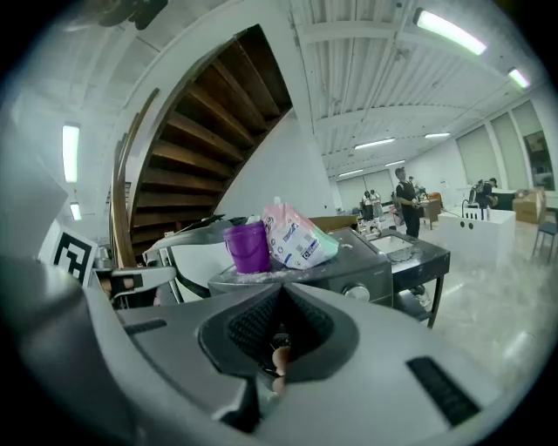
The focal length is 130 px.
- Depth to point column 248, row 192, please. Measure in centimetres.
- About 183.1 centimetres.
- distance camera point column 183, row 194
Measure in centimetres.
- The camera is 141.4 centimetres from point column 183, row 194.
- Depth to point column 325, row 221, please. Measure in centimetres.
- Around 118.8 centimetres.
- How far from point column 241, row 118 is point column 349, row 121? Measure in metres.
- 2.053 metres or so.
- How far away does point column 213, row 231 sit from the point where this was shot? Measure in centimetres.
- The camera is 72.7 centimetres from point column 213, row 231.
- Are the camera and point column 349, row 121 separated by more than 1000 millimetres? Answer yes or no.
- Yes
